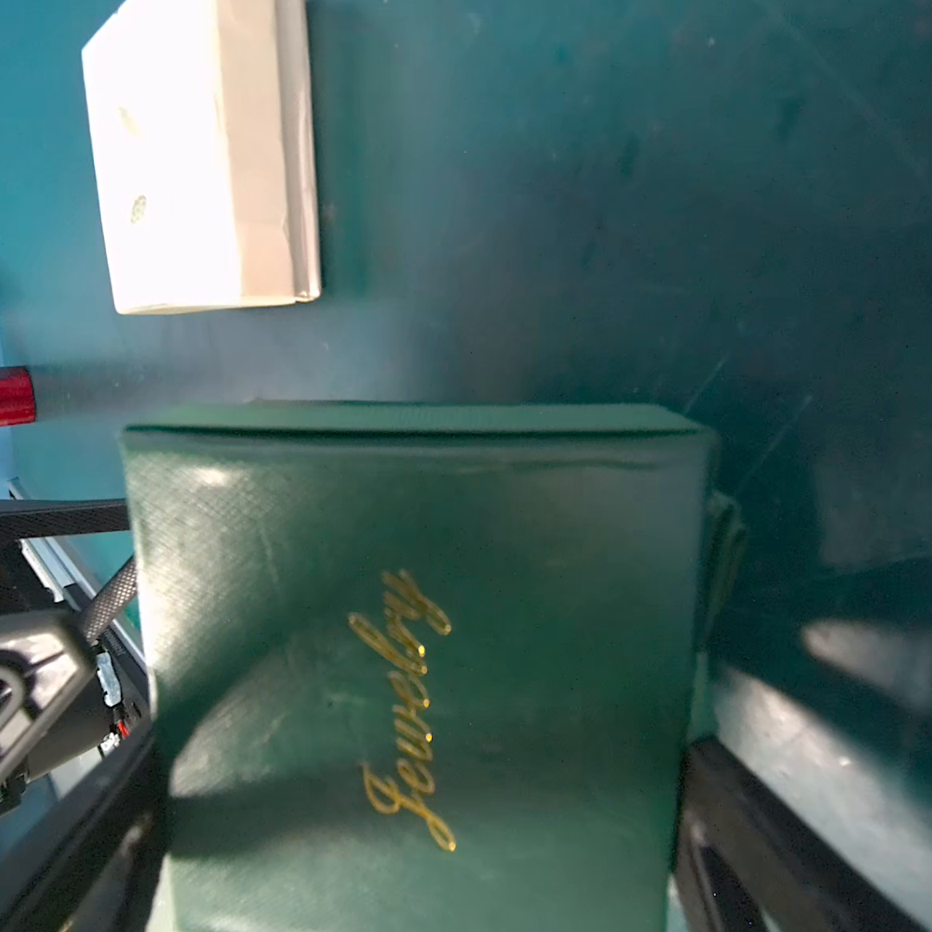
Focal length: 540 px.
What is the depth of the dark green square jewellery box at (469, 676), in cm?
7.6
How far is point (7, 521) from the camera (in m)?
0.18
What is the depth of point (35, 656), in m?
0.12
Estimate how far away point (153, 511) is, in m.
0.07
